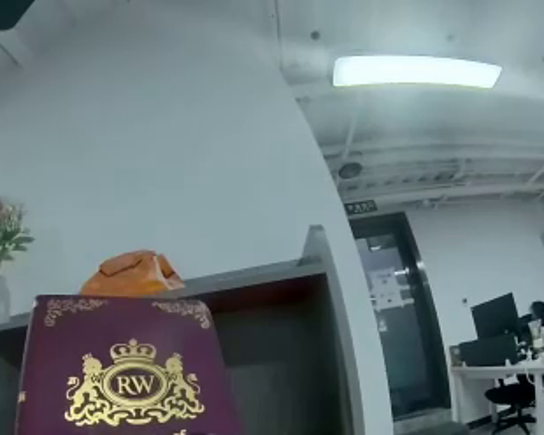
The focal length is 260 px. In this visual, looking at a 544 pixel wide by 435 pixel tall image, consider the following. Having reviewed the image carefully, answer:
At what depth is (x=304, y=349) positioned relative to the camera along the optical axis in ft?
1.198

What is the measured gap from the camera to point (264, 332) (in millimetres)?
380

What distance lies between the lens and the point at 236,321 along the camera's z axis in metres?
0.385

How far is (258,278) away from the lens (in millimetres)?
320

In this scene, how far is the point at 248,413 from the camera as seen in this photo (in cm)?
31.9
